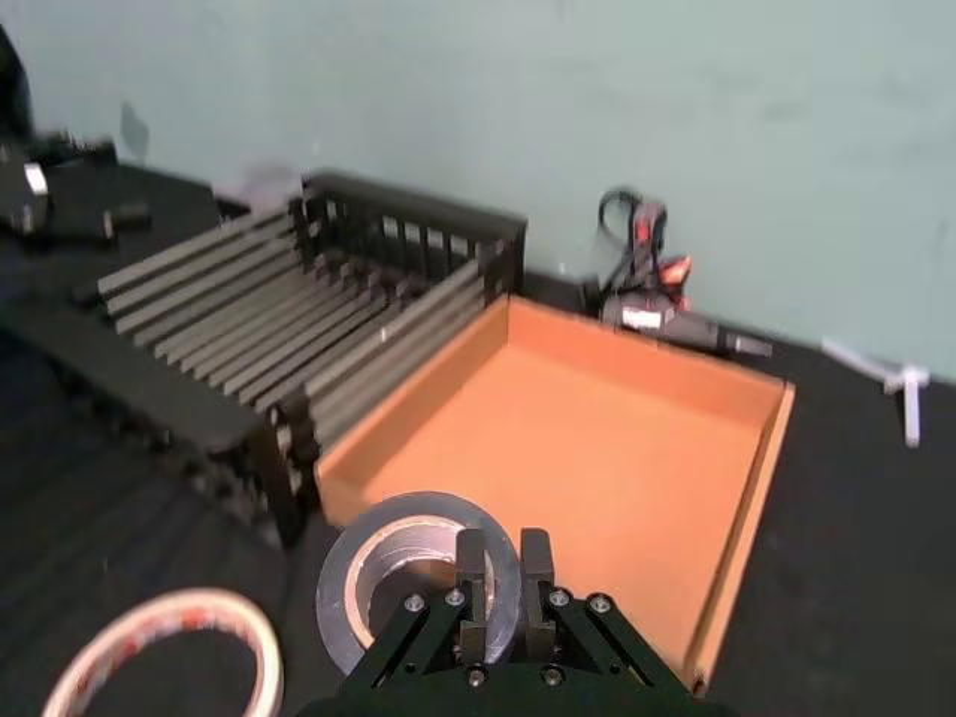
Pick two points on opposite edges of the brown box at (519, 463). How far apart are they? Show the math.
True size ≈ 20.4 cm
Endpoints: (370, 415), (753, 539)
Size in the image = √((753 - 370)² + (539 - 415)²) = 403 px
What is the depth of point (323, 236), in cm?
52.8
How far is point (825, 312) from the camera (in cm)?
43.1
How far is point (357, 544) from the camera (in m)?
0.183
